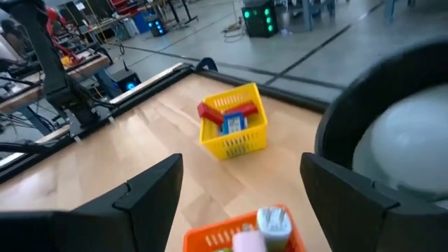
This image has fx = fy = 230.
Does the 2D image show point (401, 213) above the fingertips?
No.

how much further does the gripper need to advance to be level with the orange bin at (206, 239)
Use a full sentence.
Along where the gripper points, the separation between its tips and the orange bin at (206, 239) is 0.088 metres.

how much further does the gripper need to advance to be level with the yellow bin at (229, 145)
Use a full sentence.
Along where the gripper points, the separation between its tips and the yellow bin at (229, 145) is 0.242 metres.

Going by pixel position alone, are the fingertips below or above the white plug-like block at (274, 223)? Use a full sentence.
In the photo, the fingertips are above the white plug-like block at (274, 223).

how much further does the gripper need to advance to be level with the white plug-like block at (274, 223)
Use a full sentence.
Along where the gripper points, the separation between its tips and the white plug-like block at (274, 223) is 0.067 metres.

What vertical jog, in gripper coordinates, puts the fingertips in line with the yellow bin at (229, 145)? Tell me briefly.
It's 0.108 metres down in the gripper's frame.

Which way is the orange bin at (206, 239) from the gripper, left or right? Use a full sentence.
In this image, the orange bin at (206, 239) sits on the gripper's left.

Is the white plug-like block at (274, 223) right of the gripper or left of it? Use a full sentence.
Compared with the jaws, the white plug-like block at (274, 223) is off to the right.

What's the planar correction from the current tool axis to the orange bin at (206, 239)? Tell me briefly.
Shift 0.029 metres left and 0.144 metres down.

